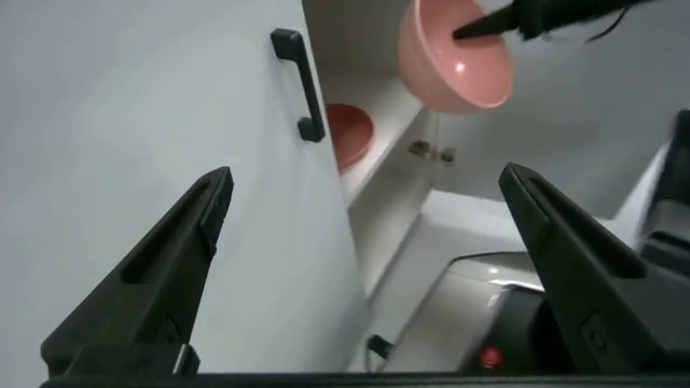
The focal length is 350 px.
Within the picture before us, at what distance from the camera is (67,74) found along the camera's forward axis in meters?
0.152

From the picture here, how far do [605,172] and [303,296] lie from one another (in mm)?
636

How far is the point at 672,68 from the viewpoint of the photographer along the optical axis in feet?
1.742

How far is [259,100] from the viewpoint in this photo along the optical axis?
25.4cm

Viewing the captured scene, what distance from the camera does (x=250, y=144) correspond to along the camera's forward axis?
0.257 meters

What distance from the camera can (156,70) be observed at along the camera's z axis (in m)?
0.184

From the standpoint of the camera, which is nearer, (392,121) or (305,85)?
(305,85)

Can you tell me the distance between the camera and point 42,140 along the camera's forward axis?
15.1 cm

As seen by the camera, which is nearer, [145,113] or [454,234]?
[145,113]

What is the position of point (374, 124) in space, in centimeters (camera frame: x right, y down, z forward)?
(4.7, -12.8, 61.4)

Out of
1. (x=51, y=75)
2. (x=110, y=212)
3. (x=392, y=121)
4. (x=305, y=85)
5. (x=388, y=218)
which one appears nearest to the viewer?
(x=51, y=75)

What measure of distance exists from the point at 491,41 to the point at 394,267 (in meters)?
0.568

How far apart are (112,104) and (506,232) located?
90.9cm

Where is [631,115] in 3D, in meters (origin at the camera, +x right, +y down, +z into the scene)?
(0.472, -0.139, 0.594)

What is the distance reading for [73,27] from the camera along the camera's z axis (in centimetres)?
14.9

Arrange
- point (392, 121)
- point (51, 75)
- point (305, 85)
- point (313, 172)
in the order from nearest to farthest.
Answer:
point (51, 75) → point (305, 85) → point (313, 172) → point (392, 121)

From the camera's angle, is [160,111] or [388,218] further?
[388,218]

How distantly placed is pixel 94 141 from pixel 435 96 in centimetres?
31.7

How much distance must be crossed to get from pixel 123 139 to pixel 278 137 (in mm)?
121

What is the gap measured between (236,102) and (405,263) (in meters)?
0.706

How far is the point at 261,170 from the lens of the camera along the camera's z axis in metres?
0.274

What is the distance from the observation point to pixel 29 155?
14.8 centimetres

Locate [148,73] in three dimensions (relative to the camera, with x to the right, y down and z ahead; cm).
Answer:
(-10.2, -6.4, 18.1)
